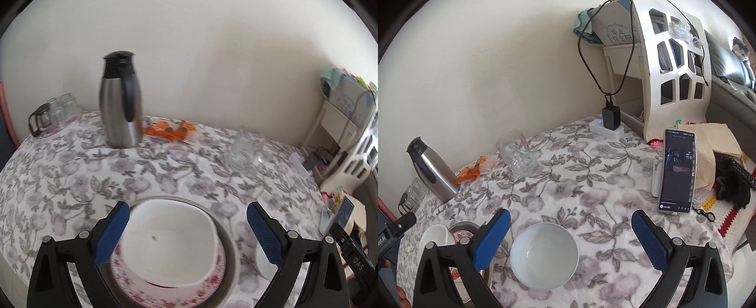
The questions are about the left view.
Query: Please report the distance between the lens and the point at (x=234, y=172). [inches] No need to be exact.
Result: 16
Query: The round metal basin at (x=231, y=241) — depth (inches)? No need to be exact.
Result: 8
Query: From this vantage point, how far off is the pink-flowered plate at (x=138, y=284) (inches)? No need to be exact.
Result: 6
Query: How far away from the viewer does the point at (x=257, y=89) sit (inches)? No need to be exact.
Result: 19
Query: Could you estimate how far the point at (x=223, y=84) is from the camera (inches)? No need to be exact.
Result: 20
Query: Does the point at (x=289, y=102) appear closer to the camera than the point at (x=191, y=39) in this picture? (Y/N)
Result: N
Query: What distance separates the point at (x=220, y=78) from the camera (inches)? No need to be exact.
Result: 19
